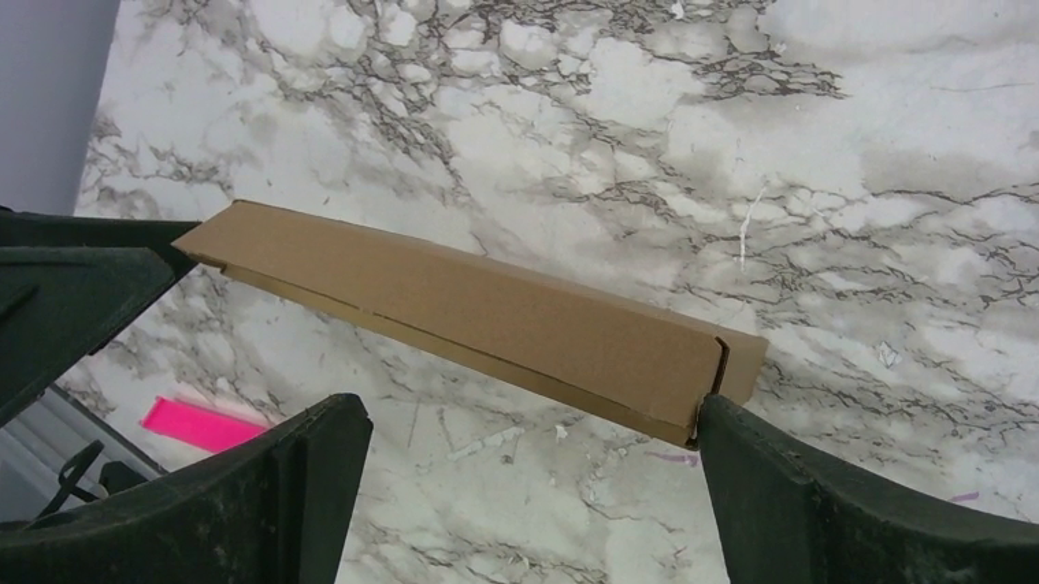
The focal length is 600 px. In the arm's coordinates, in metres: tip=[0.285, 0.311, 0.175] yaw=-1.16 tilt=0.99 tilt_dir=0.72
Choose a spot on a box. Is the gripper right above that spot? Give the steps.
Box: at (601, 352)
Spot straight below the gripper: (551, 403)
Offset right in the image ≈ 0.012 m
Offset up in the image ≈ 0.013 m
Image right, in the arm's axes = (cos(yaw), sin(yaw)) = (cos(-1.16), sin(-1.16)) = (0.399, -0.917)
Image up, in the arm's axes = (-sin(yaw), cos(yaw)) = (0.917, 0.399)
Move = offset right * image right + offset up * image up = 0.012 * (0.399, -0.917) + 0.013 * (0.917, 0.399) = (0.017, -0.006) m
New position = tip + move = (0.285, 0.311) + (0.017, -0.006) = (0.302, 0.305) m
Distance to move = sqrt(0.017^2 + (-0.006)^2) = 0.018 m
Lined up (within 0.02 m)? 0.018 < 0.02, so yes
